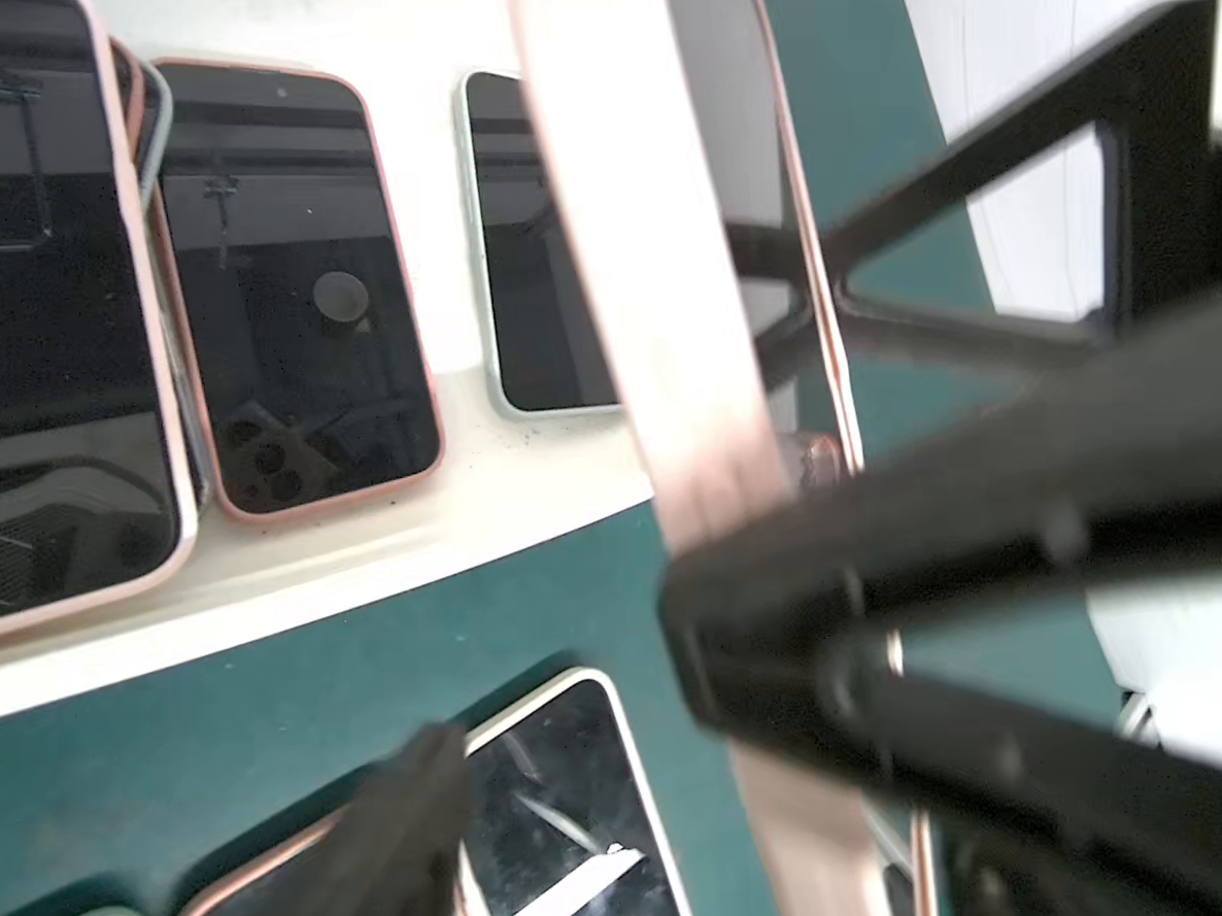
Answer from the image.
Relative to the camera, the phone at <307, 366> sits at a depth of 23.5 centimeters.
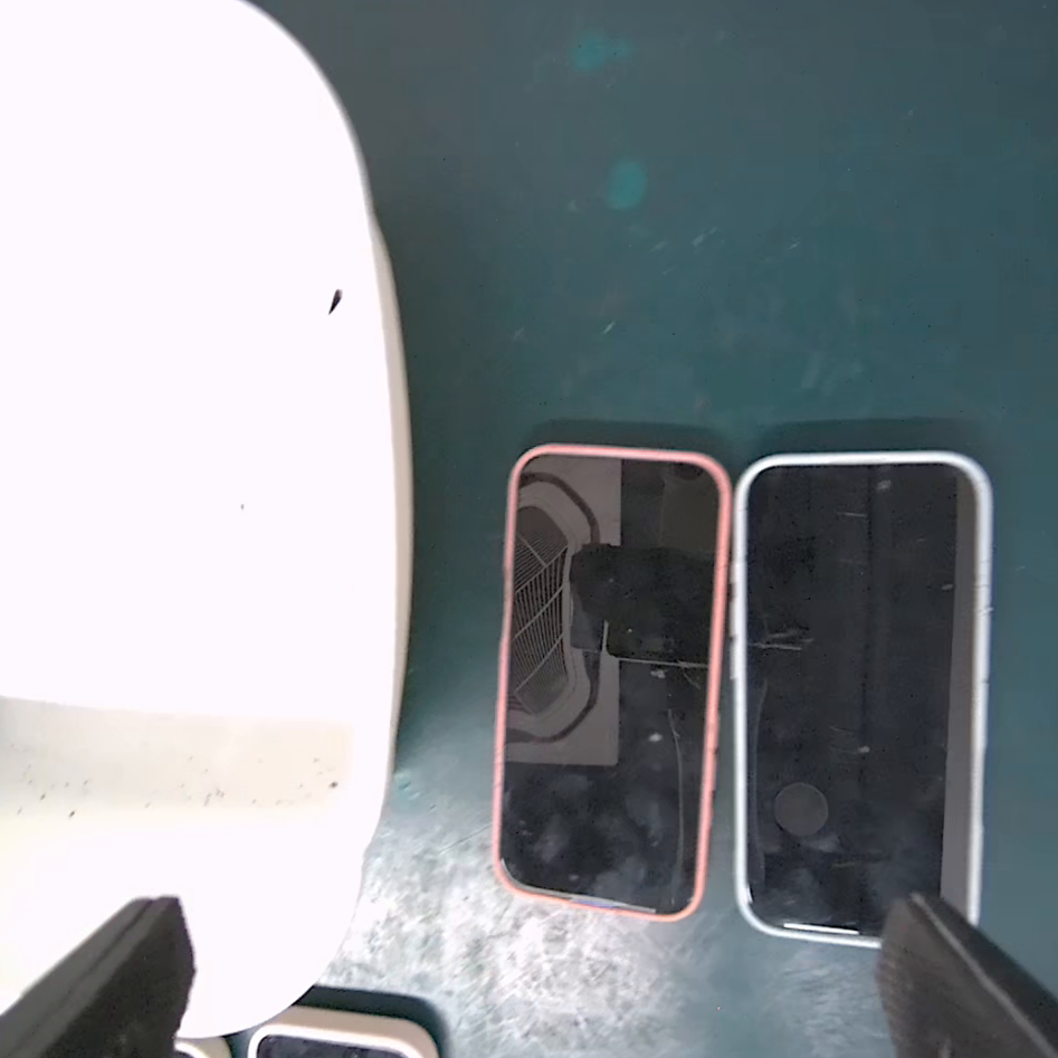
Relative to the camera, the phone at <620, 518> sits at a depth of 25.8 centimeters.
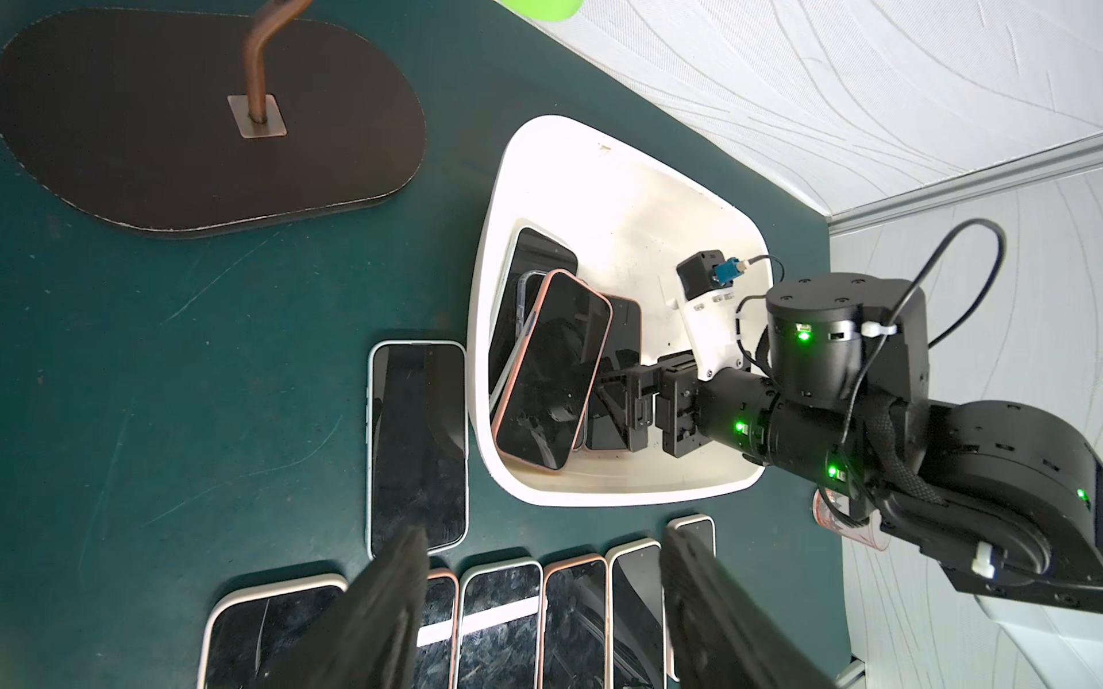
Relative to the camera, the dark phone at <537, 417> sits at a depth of 30.3 centimeters.
